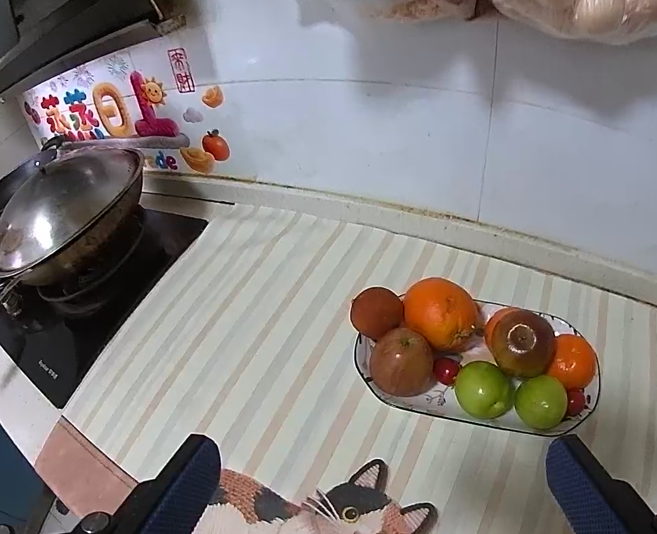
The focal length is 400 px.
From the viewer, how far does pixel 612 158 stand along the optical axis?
356 millimetres

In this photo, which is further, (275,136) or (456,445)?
(275,136)

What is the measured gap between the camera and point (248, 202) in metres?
0.698

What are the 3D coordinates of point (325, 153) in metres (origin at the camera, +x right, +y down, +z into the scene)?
(-0.007, -0.165, 0.563)

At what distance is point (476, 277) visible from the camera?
50.6 centimetres

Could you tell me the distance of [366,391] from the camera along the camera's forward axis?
1.358 feet

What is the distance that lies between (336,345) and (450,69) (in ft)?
1.128

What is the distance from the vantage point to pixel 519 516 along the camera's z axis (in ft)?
0.942

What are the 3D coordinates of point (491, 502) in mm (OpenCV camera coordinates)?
(149, 219, 304)

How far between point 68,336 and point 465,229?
626 mm

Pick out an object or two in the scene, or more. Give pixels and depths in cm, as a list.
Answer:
- black hob [70,328]: 55.3 cm
- wok [65,217]: 48.6 cm
- oval white plate [592,406]: 32.4 cm

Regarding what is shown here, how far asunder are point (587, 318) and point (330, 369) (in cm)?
33.2

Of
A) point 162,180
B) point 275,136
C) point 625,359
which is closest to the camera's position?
point 625,359

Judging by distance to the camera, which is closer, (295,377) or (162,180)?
(295,377)

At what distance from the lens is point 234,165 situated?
0.666m

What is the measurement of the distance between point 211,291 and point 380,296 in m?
0.268

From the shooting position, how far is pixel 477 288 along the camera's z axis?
49.2 cm

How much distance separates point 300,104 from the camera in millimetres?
520
